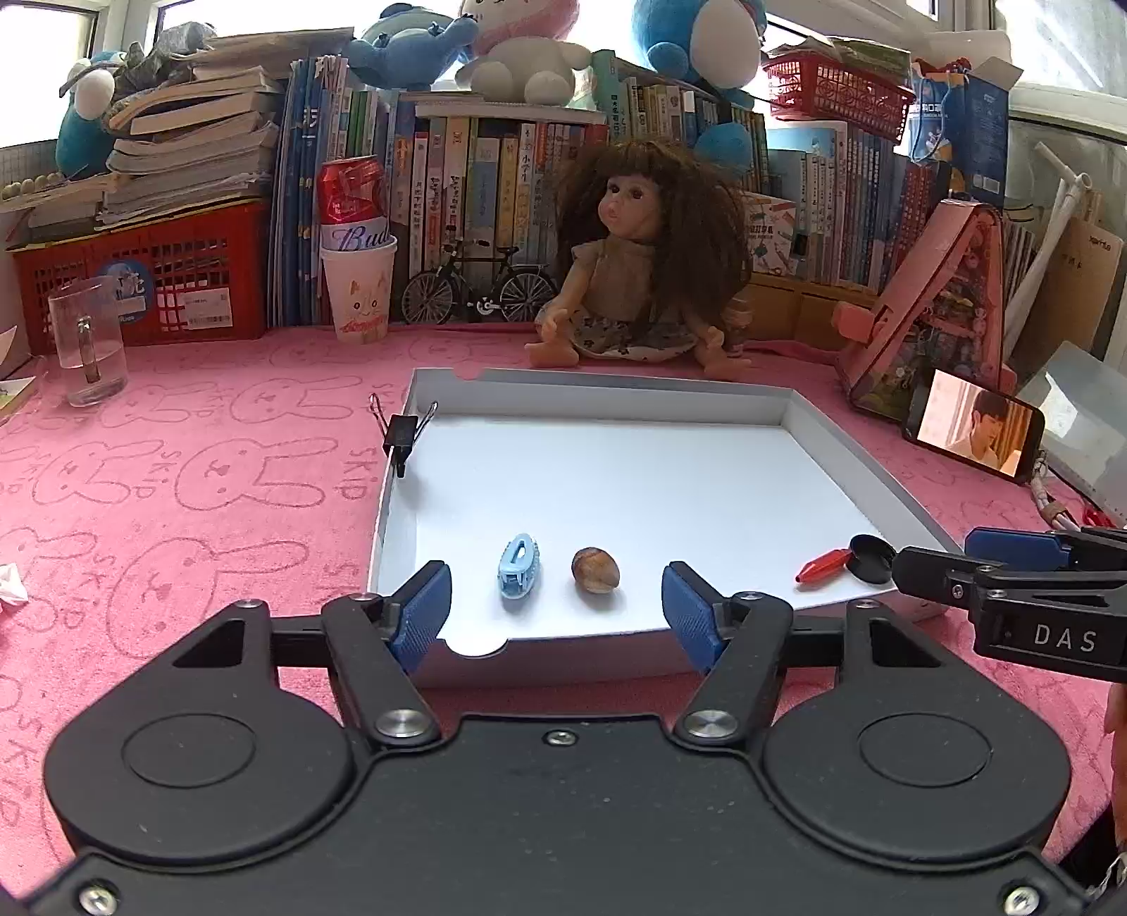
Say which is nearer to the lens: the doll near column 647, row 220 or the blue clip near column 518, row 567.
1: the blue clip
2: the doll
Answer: 1
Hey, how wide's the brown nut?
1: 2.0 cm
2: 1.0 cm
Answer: 1
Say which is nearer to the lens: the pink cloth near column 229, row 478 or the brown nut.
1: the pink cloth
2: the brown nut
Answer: 2
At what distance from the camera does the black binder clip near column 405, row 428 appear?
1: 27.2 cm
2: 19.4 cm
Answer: 1
